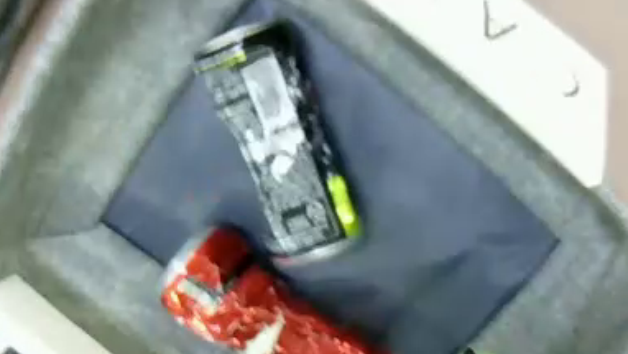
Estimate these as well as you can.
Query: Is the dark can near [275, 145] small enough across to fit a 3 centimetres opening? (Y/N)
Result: N.
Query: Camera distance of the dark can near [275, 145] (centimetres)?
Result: 27.7
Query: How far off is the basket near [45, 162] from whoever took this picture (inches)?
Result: 11.7
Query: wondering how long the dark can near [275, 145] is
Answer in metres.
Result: 0.114
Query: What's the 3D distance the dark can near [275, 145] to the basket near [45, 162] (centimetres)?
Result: 12.2
